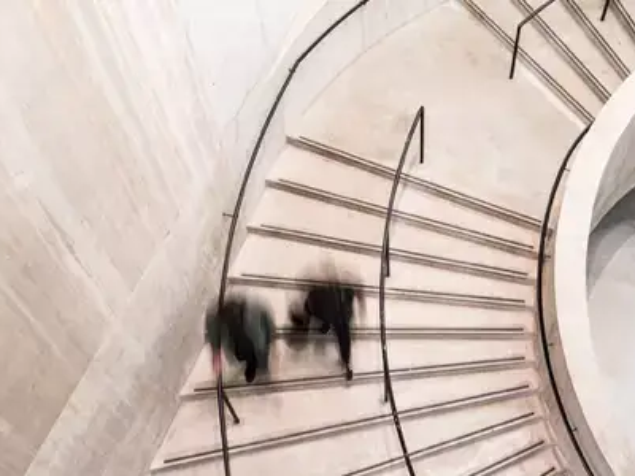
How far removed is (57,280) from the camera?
6428mm

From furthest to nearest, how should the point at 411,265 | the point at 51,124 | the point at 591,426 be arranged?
1. the point at 411,265
2. the point at 591,426
3. the point at 51,124

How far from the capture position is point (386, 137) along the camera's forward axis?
938cm

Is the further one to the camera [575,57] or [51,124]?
[575,57]

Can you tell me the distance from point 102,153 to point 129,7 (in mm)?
1035

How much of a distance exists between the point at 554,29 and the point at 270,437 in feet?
17.3

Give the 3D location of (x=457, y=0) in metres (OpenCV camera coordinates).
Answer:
(1.59, -2.69, 10.29)

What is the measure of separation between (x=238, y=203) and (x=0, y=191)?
2.96m

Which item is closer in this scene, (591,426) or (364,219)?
(591,426)

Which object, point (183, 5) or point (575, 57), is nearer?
point (183, 5)

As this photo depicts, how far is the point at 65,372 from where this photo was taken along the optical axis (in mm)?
6827

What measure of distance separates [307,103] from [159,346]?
3.11 m

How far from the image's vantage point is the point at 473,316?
852 cm

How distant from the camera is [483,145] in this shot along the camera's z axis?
367 inches

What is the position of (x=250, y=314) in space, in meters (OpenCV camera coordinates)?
(-0.61, 0.70, 8.42)

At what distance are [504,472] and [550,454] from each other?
0.46 meters

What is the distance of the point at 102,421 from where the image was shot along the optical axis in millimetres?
7381

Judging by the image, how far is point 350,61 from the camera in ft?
32.5

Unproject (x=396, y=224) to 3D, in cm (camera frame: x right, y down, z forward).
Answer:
(77, -13, 891)

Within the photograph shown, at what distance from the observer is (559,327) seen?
7611 millimetres

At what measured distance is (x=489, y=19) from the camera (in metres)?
10.0

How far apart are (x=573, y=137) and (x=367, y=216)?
2323 millimetres

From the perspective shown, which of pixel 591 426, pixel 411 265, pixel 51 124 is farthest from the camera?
pixel 411 265
